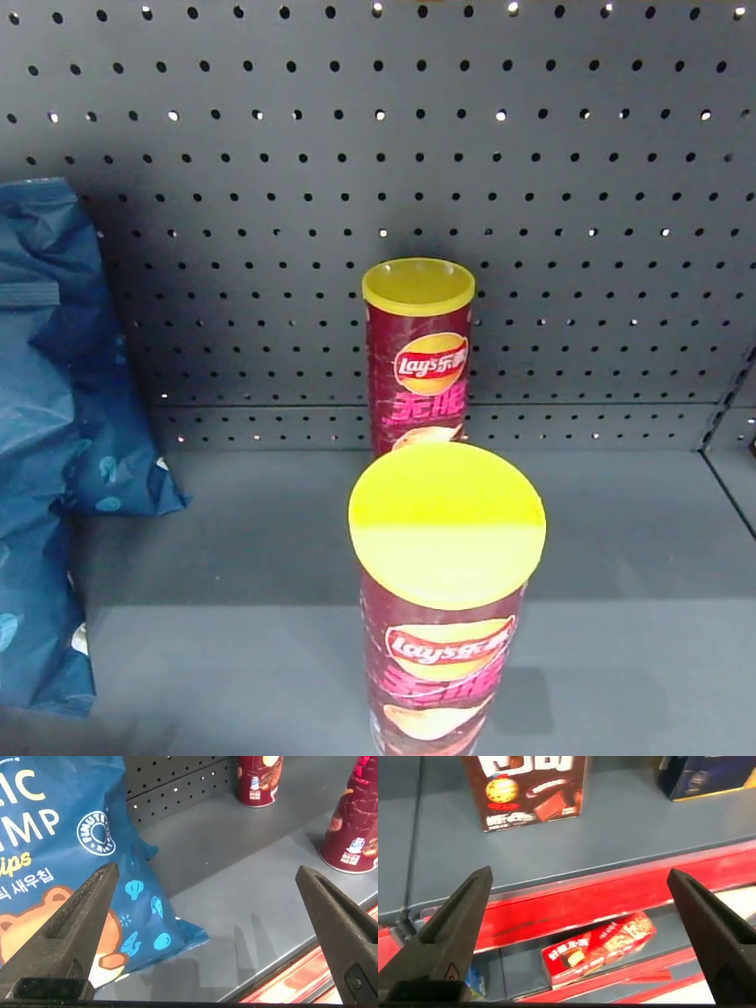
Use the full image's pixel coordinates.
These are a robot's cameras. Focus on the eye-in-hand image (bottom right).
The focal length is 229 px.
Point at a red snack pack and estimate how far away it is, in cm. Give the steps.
Pixel: (598, 948)
Opposite edges: (548, 969), (655, 928)
Apparent size = sqrt((655 - 548)^2 + (969 - 928)^2) = 115 px
Actual size ≈ 24.0 cm
Depth = focal length * actual size / apparent size = 229 * 24.0 / 115 = 47.8 cm
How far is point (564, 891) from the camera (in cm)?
17.4
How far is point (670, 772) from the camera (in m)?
0.22
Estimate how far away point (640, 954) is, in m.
0.56
